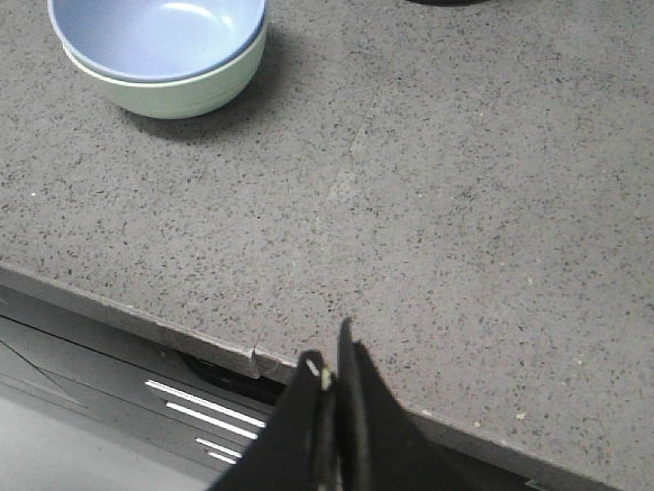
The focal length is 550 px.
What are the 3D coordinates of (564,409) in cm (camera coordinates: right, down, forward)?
(12.0, 8.3, 28.3)

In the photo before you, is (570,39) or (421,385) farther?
(570,39)

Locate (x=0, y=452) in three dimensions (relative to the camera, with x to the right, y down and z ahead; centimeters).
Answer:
(-60.3, 38.2, 103.2)

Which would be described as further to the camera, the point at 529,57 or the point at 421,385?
the point at 529,57

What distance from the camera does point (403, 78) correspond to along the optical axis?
413 millimetres

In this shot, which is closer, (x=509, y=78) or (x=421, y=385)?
(x=421, y=385)

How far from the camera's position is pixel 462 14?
45.2 centimetres

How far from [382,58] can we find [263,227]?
17.5 cm

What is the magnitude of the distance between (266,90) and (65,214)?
0.163m

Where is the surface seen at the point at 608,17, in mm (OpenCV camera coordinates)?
(227, -184, 449)

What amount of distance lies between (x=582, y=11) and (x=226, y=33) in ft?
0.943

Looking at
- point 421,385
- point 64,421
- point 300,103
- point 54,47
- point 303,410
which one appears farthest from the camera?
point 64,421

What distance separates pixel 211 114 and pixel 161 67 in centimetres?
4.8

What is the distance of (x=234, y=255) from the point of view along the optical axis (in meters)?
0.332

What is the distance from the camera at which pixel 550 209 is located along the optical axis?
34.9 centimetres

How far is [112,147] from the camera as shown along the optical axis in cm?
37.8

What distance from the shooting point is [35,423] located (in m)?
1.057

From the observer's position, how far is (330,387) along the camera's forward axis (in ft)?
0.314

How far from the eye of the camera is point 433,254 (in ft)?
1.088

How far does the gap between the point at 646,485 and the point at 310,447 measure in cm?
25.5

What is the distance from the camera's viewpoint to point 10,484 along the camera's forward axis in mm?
1004

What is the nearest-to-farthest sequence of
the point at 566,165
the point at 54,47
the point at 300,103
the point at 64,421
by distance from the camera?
the point at 566,165
the point at 300,103
the point at 54,47
the point at 64,421

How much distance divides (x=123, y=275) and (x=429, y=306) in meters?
0.179
